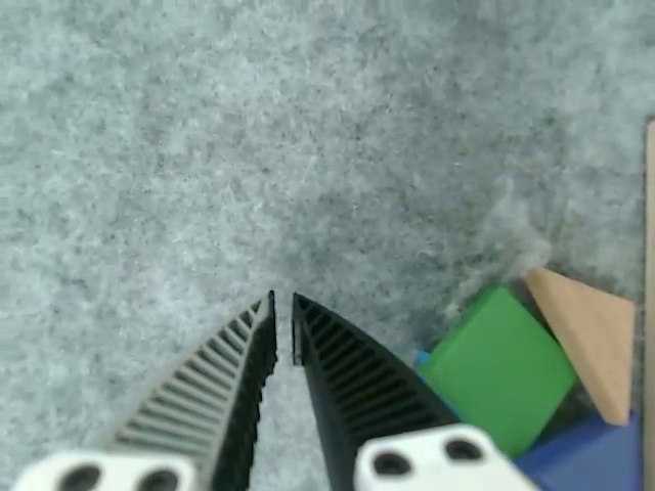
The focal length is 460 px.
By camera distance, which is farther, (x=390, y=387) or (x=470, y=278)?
(x=470, y=278)

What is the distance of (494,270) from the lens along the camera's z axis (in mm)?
132

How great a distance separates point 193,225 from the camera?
0.432 ft

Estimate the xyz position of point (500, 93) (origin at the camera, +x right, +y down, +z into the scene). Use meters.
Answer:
(0.052, -0.041, 0.131)

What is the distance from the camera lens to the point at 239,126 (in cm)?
13.1

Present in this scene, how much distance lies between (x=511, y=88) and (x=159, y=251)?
0.357 feet

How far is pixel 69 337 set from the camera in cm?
13.3

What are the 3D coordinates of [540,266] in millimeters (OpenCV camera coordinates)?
(64, 7, 133)

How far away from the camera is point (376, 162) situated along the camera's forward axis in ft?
0.432

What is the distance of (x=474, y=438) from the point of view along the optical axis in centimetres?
7.5

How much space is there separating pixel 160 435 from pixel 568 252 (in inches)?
4.56

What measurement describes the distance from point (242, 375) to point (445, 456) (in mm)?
40

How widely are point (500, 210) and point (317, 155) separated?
5.4 centimetres

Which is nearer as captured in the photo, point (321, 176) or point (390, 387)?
point (390, 387)

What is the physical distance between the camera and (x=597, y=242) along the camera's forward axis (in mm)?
134

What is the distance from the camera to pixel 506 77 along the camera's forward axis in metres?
0.131

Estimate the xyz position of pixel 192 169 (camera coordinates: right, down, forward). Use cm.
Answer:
(-3.5, -2.0, 13.1)

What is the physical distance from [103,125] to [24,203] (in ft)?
0.101

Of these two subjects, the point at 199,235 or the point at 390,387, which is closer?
the point at 390,387

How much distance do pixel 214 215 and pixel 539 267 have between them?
93mm

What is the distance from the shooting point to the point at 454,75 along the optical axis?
13.1 centimetres
